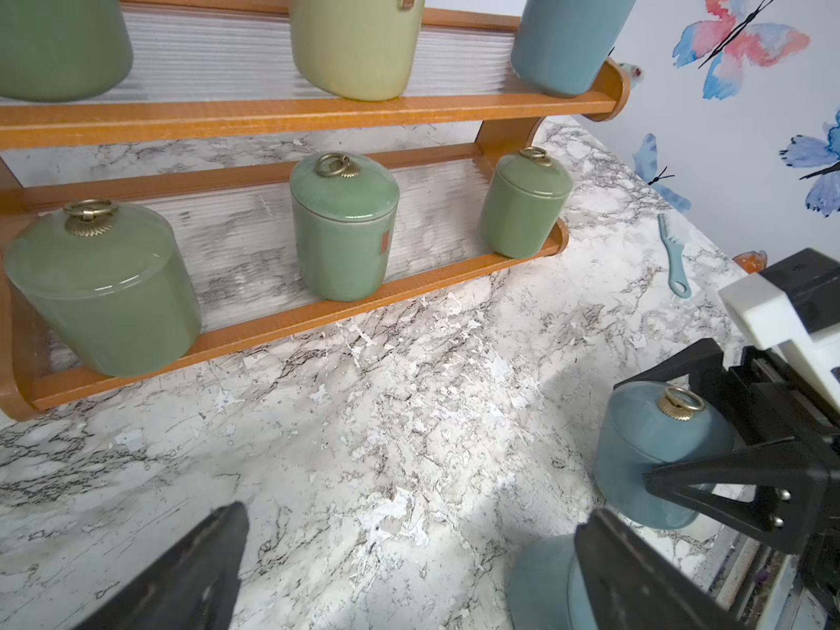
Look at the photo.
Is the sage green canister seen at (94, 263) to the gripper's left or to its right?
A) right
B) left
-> B
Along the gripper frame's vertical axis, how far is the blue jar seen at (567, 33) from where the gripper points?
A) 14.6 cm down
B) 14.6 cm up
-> B
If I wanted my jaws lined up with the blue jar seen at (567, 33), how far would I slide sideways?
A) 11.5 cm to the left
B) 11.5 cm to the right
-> B
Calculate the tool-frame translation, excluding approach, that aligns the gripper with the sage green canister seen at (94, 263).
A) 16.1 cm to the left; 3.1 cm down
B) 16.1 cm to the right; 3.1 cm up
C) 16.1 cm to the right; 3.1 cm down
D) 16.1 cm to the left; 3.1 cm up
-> D
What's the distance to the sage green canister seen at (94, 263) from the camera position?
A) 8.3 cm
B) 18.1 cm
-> B
